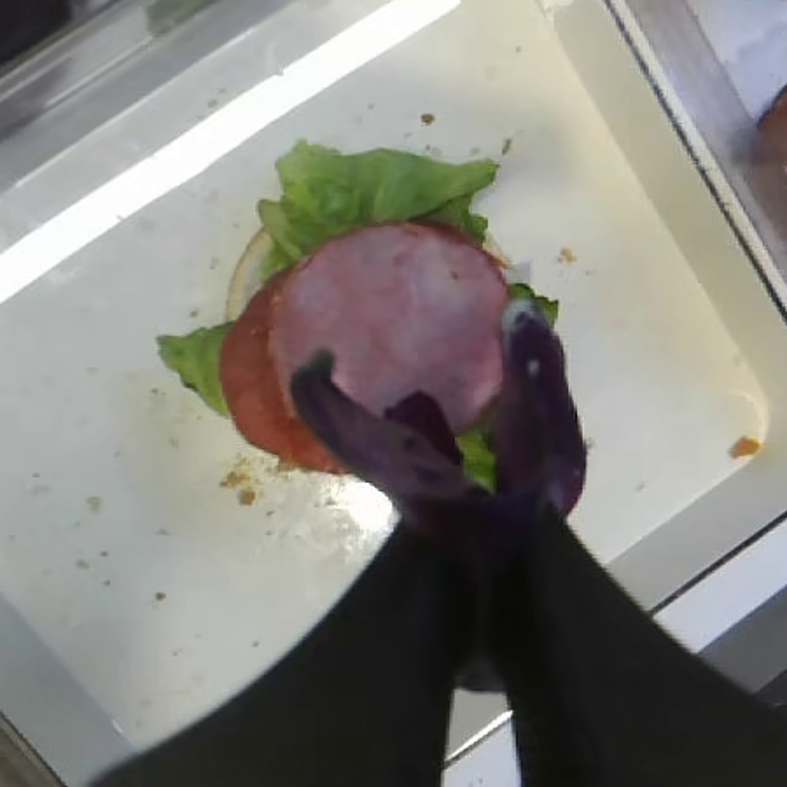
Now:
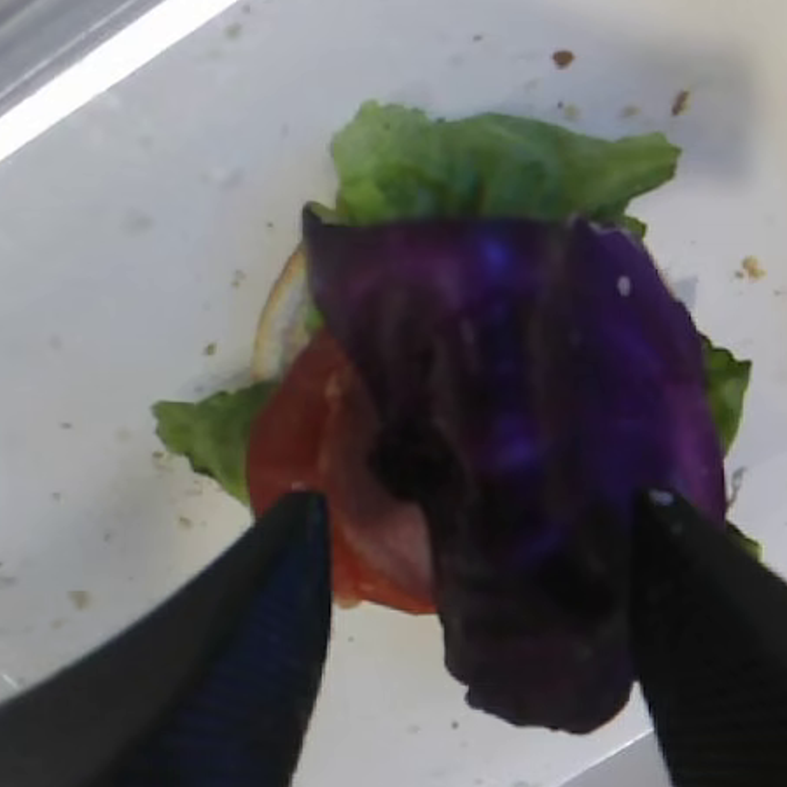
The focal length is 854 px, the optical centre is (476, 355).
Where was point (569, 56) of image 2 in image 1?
[431, 117]
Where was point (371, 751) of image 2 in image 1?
hidden
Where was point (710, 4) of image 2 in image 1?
[520, 83]
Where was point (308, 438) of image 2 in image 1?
[261, 343]
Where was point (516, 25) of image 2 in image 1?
[396, 96]
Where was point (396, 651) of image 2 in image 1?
[330, 549]
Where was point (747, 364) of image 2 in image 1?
[553, 301]
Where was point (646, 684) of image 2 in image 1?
on the gripper
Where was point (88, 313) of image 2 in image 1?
[111, 288]
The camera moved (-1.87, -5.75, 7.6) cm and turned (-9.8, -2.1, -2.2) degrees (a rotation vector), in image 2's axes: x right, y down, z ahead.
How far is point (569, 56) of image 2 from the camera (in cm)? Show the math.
Match in image 1: (431, 117)
Lens distortion: small
Corrected for the turn = (431, 117) rotated by (9.8, 2.1, 2.2) degrees = (473, -51)
Shift in y = -51 - 56 = -107 px
Pixels from centre = -51 - 355 = -406 px
Depth = (focal length · move down - pixels from centre · move ahead) / shift = (854 · (-5.75) - (-406) · 7.6) / (-107) = (-4910.5 - (-3085.6)) / (-107) = -1824.9 / (-107) = 17.1 cm
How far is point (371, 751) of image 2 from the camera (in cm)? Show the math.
Match in image 1: hidden, so can't triangulate
Depth by eye ≈ 21.1 cm
